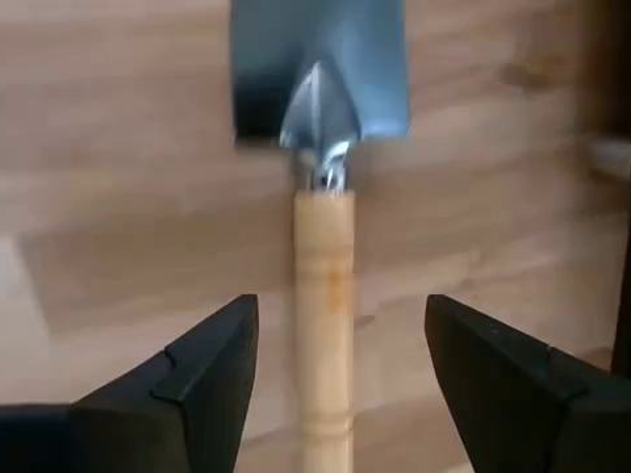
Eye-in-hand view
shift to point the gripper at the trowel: Left 0.9 centimeters, up 6.3 centimeters.
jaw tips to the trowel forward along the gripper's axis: 2.8 centimeters.
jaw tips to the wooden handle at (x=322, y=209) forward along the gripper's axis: 2.0 centimeters.
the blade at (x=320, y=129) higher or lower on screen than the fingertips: Higher.
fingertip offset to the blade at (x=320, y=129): Left 0.8 centimeters, up 4.2 centimeters, forward 2.5 centimeters.
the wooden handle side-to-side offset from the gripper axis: Left 0.7 centimeters.
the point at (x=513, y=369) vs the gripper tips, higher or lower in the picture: Lower.
